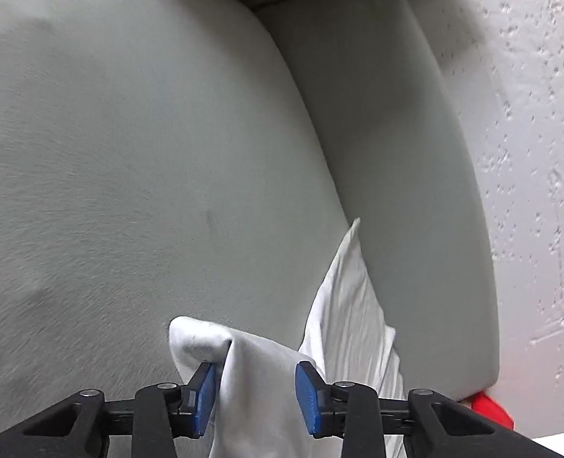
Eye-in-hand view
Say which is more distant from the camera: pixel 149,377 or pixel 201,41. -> pixel 201,41
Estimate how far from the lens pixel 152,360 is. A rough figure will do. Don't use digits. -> one hundred forty-seven millimetres
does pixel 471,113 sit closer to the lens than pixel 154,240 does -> no
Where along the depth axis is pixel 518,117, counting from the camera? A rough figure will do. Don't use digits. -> five hundred eighty-eight millimetres
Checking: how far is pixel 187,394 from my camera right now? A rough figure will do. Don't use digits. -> one hundred millimetres
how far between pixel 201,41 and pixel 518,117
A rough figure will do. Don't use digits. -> six hundred thirty-one millimetres
